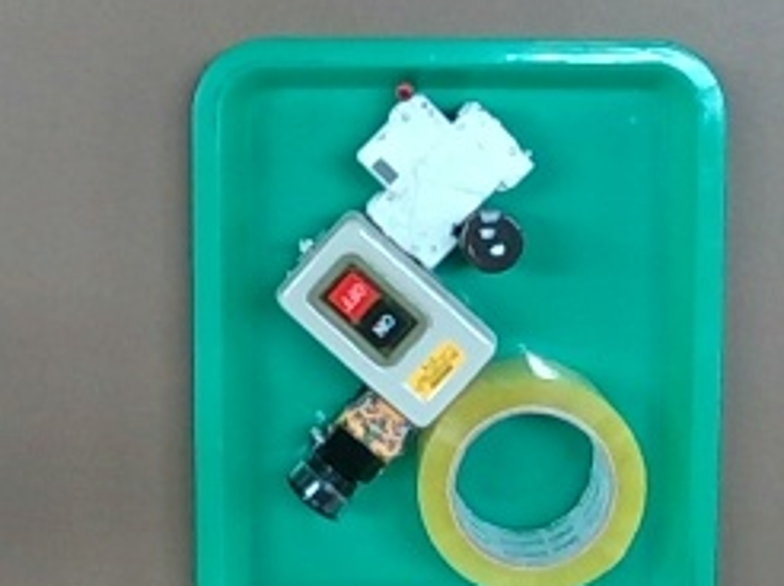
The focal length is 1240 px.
Width of the tape please.
Answer: 4.4 inches
Distance of the tape from the lens?
Answer: 24.1 inches
